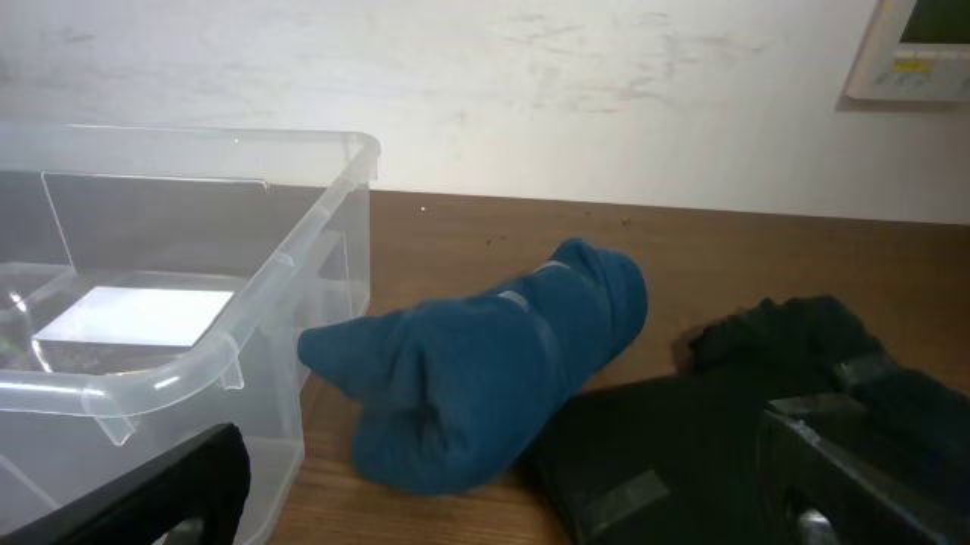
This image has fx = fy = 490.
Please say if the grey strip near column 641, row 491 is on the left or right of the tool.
Right, as far as I can tell.

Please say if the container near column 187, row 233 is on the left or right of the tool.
Left, as far as I can tell.

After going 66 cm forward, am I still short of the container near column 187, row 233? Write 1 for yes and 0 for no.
0

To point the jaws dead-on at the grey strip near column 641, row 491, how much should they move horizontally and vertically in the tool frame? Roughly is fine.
The gripper should go 7 cm to the right and 11 cm down.

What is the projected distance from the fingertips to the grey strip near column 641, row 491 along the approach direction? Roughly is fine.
The grey strip near column 641, row 491 is 8 cm ahead.

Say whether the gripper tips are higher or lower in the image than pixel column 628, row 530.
In the image, the gripper tips appear higher than pixel column 628, row 530.

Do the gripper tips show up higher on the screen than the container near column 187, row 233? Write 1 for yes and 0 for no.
0.

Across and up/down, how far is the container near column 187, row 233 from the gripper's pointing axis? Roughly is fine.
In the tool frame, pointing the fingers straight at the container near column 187, row 233 calls for a shift of 26 cm to the left and 8 cm down.

